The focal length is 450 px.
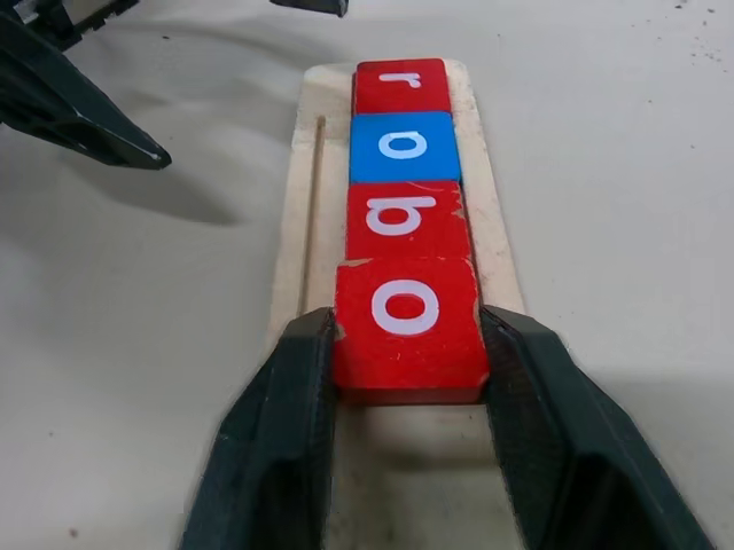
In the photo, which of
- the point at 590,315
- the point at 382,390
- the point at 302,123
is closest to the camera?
the point at 382,390

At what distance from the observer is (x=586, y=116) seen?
15.3 centimetres

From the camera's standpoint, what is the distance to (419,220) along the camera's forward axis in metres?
0.12

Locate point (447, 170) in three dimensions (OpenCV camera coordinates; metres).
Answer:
(0.024, -0.029, 0.126)

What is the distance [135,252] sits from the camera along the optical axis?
129 mm

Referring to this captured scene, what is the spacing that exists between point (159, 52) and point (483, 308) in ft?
0.57

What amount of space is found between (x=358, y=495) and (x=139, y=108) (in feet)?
0.51

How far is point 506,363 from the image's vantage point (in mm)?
79

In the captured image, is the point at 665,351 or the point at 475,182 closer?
the point at 665,351

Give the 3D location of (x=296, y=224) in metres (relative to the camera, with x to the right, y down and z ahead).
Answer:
(-0.019, -0.014, 0.129)

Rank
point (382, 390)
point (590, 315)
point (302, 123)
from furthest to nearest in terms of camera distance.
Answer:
point (302, 123), point (590, 315), point (382, 390)

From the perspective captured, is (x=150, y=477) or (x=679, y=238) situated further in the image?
(x=679, y=238)

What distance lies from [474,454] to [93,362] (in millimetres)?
91

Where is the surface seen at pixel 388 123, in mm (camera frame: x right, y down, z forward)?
(8, -46, 139)

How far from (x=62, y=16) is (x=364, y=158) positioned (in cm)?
10.3

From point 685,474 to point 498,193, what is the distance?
0.270ft

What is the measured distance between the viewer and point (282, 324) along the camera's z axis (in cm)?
11.2

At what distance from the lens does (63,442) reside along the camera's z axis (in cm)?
9.9

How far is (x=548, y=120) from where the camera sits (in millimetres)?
152

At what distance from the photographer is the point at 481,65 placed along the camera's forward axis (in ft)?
0.57

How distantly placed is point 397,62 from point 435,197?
65 mm

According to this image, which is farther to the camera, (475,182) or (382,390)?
(475,182)

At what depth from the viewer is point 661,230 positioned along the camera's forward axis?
0.407 ft
